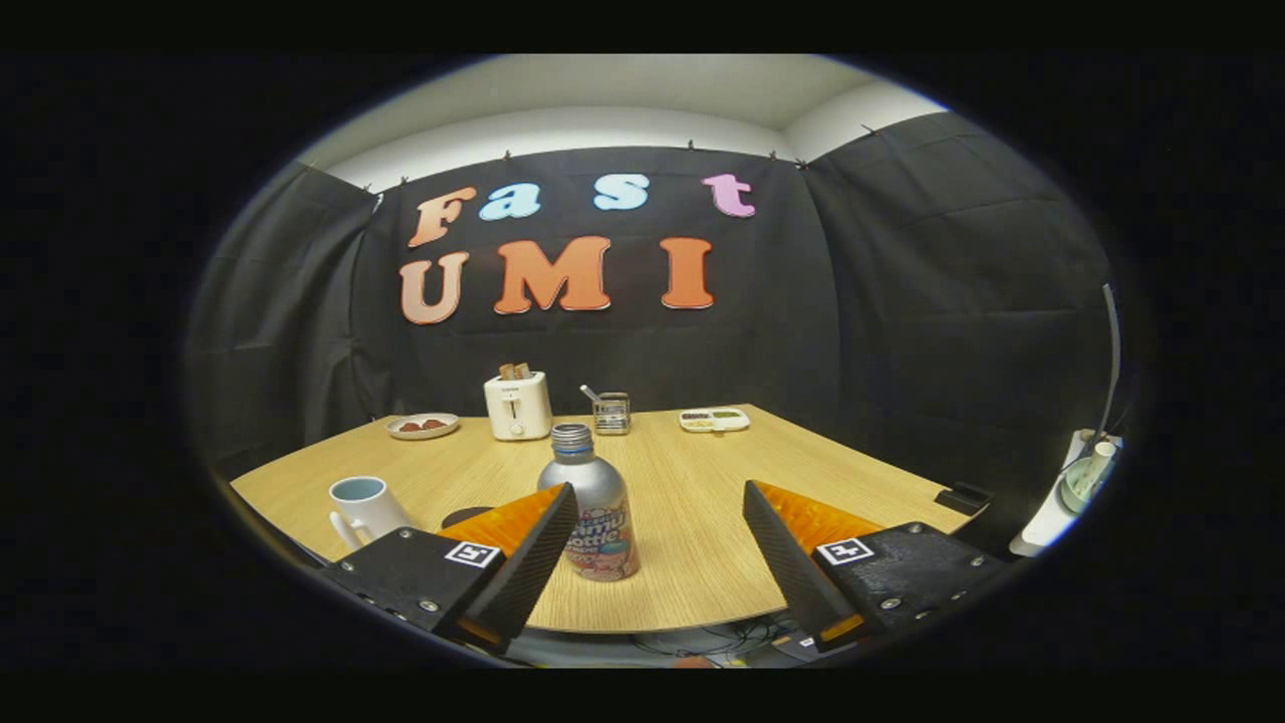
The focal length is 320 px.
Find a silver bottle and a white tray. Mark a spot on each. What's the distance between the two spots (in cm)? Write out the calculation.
Silver bottle: pixel (592, 507), depth ≈ 21.3 cm
White tray: pixel (714, 420), depth ≈ 76.1 cm
Difference across the image ≈ 19.5 cm
Depth difference = 76.1 − 21.3 = 54.8 cm
Total distance = √(difference across the image² + depth difference²) = √(19.5² + 54.8²) = 58.2 cm
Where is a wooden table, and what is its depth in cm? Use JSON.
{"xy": [693, 542], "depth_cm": 30.6}
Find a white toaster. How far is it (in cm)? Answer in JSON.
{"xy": [517, 405], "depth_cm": 71.8}
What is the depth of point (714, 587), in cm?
22.1
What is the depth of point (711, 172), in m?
0.941
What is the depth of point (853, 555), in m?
0.062
